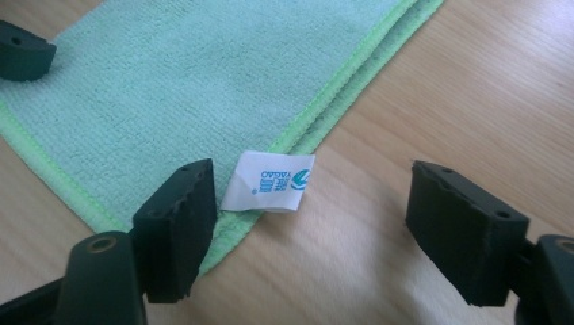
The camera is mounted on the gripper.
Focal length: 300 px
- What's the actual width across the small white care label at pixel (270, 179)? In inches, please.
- 0.9 in
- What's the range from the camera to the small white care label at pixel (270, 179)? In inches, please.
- 3.6 in
